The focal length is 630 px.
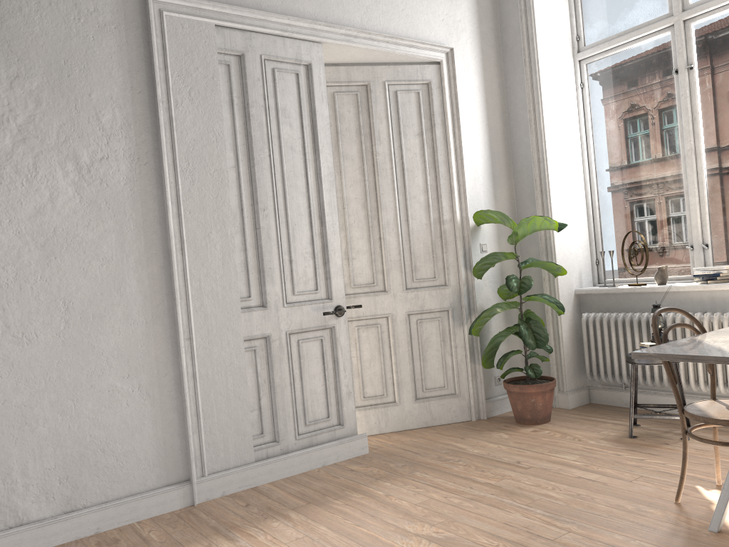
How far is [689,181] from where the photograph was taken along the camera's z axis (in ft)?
15.1

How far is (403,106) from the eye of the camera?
192 inches

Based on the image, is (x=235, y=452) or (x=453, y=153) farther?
(x=453, y=153)

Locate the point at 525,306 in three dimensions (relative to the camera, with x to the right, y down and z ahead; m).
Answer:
(1.36, 0.23, 5.35)

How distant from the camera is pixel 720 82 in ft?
14.5

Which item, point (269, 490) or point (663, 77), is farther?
point (663, 77)

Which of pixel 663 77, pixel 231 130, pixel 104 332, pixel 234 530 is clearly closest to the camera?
pixel 234 530

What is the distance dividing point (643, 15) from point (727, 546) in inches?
154

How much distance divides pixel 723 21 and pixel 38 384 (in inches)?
193

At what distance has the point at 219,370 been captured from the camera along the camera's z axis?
148 inches

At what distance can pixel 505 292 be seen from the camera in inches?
197

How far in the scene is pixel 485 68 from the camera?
521 centimetres

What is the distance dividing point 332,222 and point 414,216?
0.86 meters

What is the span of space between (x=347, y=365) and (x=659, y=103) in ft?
10.1

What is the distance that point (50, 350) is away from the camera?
3.23 m

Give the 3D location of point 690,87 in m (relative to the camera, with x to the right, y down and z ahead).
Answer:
(2.36, -1.38, 4.58)

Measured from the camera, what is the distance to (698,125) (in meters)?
4.55

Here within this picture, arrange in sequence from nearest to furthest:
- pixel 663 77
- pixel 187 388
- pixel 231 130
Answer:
pixel 187 388 < pixel 231 130 < pixel 663 77

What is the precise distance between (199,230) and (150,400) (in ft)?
3.31

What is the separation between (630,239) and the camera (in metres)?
5.07

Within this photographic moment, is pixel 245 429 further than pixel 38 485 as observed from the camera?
Yes

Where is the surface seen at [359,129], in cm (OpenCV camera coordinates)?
(-4, -114, 480)

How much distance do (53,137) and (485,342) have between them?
11.1 feet
